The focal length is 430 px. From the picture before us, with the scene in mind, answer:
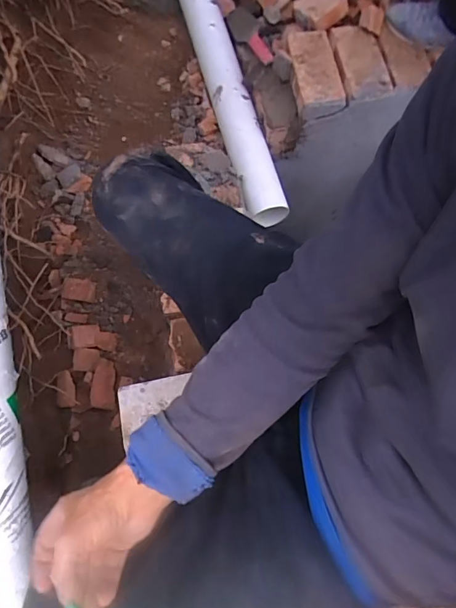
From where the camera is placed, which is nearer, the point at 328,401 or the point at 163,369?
the point at 328,401

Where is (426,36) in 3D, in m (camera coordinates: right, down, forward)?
(0.496, -0.670, 1.072)

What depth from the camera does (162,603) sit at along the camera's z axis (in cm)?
41.3

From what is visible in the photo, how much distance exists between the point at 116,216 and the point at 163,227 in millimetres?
56

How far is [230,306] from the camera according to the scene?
48.9 cm

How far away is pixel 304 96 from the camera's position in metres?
1.059

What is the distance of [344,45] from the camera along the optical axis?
1087 millimetres

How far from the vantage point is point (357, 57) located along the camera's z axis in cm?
108.5

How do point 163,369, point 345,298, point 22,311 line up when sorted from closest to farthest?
1. point 345,298
2. point 22,311
3. point 163,369

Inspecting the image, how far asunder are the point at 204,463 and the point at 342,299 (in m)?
0.187

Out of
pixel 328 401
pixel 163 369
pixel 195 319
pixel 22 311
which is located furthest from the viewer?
pixel 163 369

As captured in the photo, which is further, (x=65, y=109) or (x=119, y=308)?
(x=65, y=109)

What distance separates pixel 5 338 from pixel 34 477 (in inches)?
15.41

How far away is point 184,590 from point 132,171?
44.3 cm

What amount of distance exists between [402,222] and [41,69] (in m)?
1.137

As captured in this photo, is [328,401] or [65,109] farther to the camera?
[65,109]

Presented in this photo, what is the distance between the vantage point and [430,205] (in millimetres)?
256

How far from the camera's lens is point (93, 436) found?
98.5 centimetres

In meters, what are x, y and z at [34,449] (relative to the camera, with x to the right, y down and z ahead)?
(-0.410, 0.309, 0.908)

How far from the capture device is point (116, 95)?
127.1cm

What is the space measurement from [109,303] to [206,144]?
0.516 m

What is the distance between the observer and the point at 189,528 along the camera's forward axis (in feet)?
1.443

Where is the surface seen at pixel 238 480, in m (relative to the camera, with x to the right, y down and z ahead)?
(0.011, 0.188, 0.456)
